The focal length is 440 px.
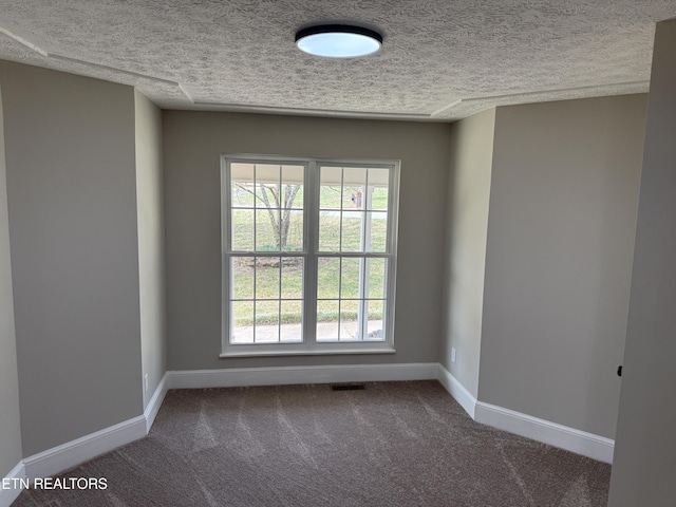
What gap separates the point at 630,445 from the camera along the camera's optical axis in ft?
6.47

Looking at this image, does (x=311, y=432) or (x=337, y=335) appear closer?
(x=311, y=432)

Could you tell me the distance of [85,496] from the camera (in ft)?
8.38

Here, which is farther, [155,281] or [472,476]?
[155,281]

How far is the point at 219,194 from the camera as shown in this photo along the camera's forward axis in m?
3.86

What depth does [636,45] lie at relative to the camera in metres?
1.99

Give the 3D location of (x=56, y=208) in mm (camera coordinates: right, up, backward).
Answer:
(-1654, 264, -2613)

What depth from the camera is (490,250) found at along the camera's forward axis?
11.1 ft

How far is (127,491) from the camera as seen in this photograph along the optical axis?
8.55ft

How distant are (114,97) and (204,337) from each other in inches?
82.7

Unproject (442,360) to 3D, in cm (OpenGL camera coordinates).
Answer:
(100, -103, -428)

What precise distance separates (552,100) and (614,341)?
1.67 m

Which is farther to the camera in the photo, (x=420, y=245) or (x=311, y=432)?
(x=420, y=245)

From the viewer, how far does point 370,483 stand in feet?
8.95

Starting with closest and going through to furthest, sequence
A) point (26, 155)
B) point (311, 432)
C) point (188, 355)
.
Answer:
point (26, 155) < point (311, 432) < point (188, 355)

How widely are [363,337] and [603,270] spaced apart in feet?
7.11

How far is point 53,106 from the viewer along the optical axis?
2.57m

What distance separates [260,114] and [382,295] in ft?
6.58

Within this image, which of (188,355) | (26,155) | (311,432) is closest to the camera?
(26,155)

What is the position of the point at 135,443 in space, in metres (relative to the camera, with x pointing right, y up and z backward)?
(-1.41, -1.32, -3.09)

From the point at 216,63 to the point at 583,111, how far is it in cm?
237

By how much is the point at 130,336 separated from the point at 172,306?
89 cm

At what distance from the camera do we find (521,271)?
3.27m
